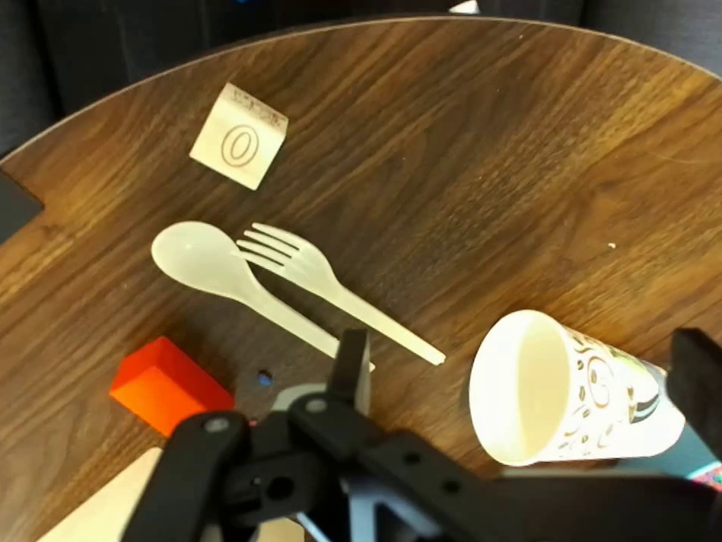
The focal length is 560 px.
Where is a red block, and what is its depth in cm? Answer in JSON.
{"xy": [170, 387], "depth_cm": 28.5}
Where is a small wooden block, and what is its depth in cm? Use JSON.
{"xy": [240, 145], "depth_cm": 24.1}
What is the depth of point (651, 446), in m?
0.349
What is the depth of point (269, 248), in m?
0.299
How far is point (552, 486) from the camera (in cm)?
9.5
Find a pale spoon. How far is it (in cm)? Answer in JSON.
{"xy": [194, 257], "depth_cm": 28.6}
